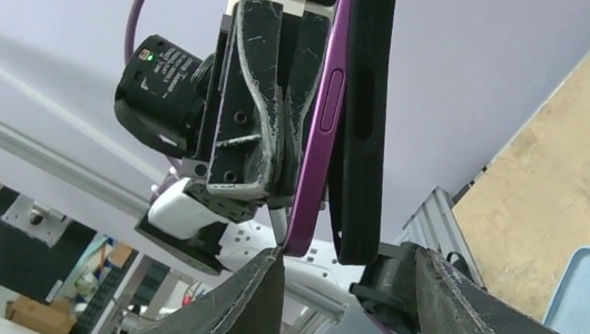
> What's the depth to the surface at (509, 179)? No need to be exact. Don't use digits.
sixty-four centimetres
> Is it the case that the surface at (403, 11) is closer to the camera than the surface at (100, 322)?
yes
> Which is closest to the camera between the surface at (241, 6) and the surface at (344, 29)?
the surface at (344, 29)
> Which one is more in the foreground, the surface at (353, 312) or the surface at (524, 151)?
the surface at (524, 151)
> Please estimate how far the surface at (353, 312) lies from the surface at (524, 151). No need to be exact. Don't use digits.
forty-two centimetres
